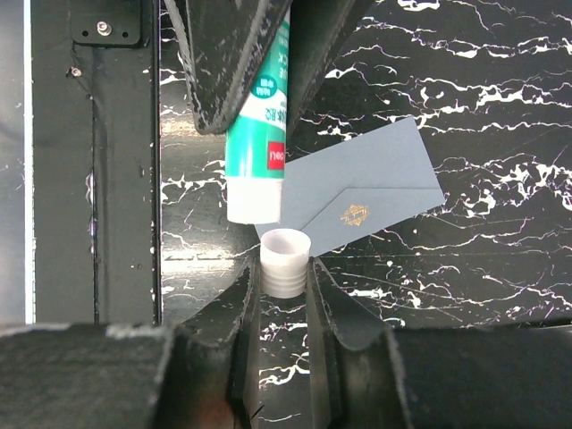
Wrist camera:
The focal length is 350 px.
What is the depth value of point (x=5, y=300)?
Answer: Approx. 35.4 cm
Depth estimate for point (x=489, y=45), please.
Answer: Approx. 42.6 cm
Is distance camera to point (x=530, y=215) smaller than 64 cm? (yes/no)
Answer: Yes
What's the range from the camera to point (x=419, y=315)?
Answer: Approx. 40.9 cm
